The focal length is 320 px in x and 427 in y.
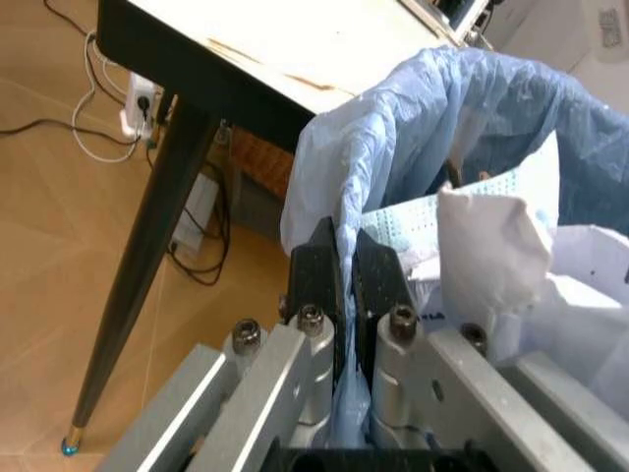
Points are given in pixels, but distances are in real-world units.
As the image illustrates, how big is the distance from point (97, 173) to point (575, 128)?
1.13 m

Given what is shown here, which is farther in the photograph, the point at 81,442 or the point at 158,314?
the point at 158,314

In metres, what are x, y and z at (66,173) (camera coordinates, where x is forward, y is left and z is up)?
(0.906, 0.714, 0.151)

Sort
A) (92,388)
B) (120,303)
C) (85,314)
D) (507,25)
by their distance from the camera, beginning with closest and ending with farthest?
(120,303), (92,388), (85,314), (507,25)

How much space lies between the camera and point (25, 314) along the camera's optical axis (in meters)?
0.71

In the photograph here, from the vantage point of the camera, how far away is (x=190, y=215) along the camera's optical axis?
101.4 centimetres

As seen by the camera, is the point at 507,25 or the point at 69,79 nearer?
the point at 69,79

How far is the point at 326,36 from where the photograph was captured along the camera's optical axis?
34.0cm

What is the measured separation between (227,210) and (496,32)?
167.8cm

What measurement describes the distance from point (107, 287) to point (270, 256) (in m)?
0.53

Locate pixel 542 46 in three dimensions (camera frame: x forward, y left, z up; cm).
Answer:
(148.7, -110.2, 70.4)

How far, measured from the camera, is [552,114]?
164 millimetres

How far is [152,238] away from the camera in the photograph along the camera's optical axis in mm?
385

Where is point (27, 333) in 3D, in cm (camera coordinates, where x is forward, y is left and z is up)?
(69.7, 63.5, -15.2)

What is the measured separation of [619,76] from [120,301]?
1714 millimetres

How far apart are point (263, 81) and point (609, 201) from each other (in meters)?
0.23

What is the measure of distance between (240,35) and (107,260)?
810 millimetres

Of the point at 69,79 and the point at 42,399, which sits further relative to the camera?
the point at 69,79

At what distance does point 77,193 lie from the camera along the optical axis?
0.90 metres

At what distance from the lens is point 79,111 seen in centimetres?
101.8

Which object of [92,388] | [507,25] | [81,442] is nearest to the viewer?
[92,388]

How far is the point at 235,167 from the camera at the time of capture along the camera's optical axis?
3.766ft

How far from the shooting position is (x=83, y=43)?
115.6 centimetres
